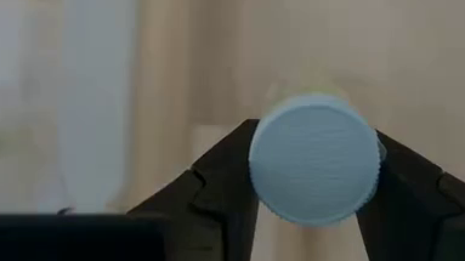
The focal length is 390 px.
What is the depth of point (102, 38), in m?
0.214
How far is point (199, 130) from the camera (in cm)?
20.6
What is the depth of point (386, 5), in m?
0.202
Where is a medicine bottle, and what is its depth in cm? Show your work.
Position in the image: (315, 155)
Edge pixels: (256, 128), (377, 180)
Size in pixels = sqrt((377 - 256)**2 + (180 - 128)**2) = 132 px
Actual size ~ 2.6 cm
Depth = focal length * actual size / size in pixels = 390 * 2.6 / 132 = 7.7 cm
